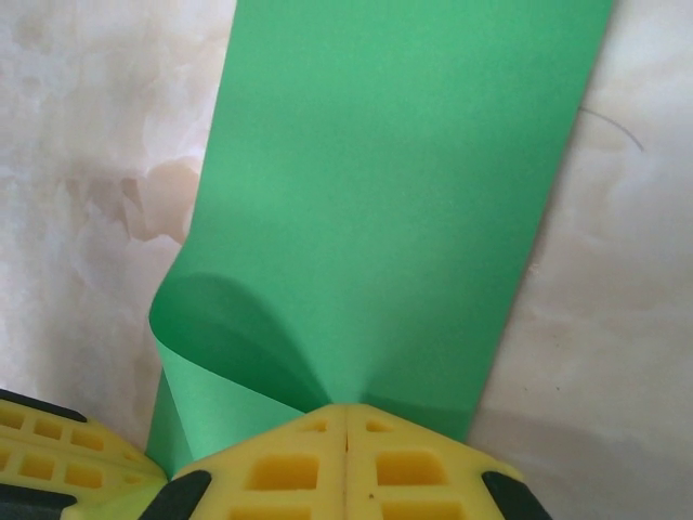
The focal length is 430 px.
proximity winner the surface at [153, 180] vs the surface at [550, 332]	The surface at [550, 332]
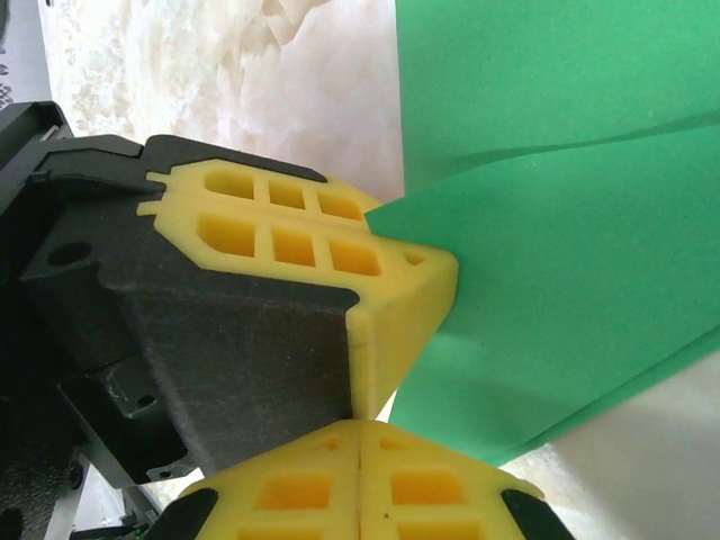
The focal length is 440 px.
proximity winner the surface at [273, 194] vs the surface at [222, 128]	The surface at [273, 194]
